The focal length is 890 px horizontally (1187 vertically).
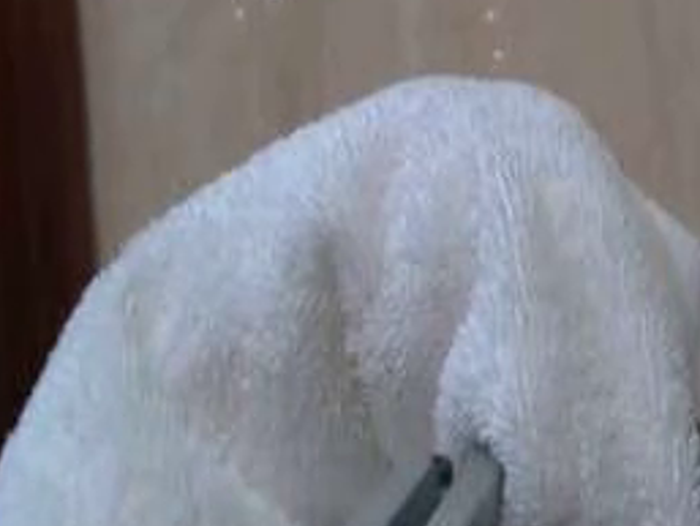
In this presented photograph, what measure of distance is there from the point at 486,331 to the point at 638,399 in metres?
0.031

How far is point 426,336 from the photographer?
18.1 centimetres

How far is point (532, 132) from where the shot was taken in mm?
187

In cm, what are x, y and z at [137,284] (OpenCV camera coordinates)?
(-4.3, 0.3, 20.3)

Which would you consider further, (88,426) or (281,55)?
(281,55)

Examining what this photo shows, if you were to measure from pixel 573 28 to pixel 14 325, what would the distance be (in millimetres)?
247

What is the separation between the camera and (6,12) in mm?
407

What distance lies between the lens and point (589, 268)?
172 millimetres

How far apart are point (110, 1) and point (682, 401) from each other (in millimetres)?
324

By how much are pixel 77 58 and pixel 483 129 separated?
0.273m

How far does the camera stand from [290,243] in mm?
190

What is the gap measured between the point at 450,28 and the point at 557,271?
8.74 inches

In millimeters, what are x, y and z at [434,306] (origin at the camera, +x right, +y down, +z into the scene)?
(18, 6, 181)

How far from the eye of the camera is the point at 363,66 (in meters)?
0.388

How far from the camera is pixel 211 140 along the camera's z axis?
403 mm

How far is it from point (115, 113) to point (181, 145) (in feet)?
0.105

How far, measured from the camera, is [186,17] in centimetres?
40.9

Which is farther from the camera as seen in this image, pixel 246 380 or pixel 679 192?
pixel 679 192

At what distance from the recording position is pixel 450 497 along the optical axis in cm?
15.3

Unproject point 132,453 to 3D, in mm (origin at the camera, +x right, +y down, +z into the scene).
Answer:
(-40, 27, 184)
